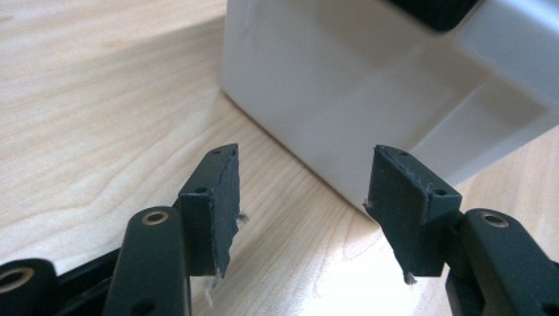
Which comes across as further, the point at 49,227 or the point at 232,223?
the point at 49,227

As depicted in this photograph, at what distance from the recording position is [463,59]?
0.095m

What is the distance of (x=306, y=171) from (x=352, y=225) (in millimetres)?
45

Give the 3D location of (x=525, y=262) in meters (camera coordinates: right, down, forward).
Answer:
(0.049, 0.021, 0.056)

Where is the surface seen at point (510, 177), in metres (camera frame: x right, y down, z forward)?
(0.199, 0.017, 0.241)

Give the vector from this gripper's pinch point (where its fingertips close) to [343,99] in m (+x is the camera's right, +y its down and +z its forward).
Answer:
(0.021, -0.035, 0.026)

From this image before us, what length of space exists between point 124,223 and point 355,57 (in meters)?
0.137

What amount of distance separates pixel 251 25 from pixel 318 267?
135 millimetres

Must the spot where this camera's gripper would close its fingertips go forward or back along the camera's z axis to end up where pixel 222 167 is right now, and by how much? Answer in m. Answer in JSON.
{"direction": "back", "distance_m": 0.027}

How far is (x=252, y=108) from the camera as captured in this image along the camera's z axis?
18.8cm

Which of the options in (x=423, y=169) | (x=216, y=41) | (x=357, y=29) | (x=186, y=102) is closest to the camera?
(x=423, y=169)

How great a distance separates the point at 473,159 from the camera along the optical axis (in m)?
0.116

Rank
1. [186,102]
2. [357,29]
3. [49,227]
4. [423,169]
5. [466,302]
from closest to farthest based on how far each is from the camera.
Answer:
[466,302] < [423,169] < [357,29] < [49,227] < [186,102]

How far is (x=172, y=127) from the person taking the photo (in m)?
0.185

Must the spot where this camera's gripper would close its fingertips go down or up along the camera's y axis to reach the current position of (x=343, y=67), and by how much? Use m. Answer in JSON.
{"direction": "up", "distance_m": 0.047}

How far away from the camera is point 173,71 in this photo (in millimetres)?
213

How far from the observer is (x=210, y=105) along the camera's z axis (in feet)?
0.667

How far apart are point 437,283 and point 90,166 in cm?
21.4

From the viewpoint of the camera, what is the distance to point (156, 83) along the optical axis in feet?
0.663

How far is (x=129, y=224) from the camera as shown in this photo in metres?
0.067

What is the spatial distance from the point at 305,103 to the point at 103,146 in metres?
0.120

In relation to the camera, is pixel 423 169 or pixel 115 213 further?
pixel 115 213

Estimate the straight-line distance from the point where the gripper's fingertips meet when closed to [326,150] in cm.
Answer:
6.0

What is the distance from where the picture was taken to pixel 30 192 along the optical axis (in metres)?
0.142

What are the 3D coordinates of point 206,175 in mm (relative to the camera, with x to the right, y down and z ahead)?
(-20, 5, 81)

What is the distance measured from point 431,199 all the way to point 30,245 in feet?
0.545

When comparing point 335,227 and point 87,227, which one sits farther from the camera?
point 335,227
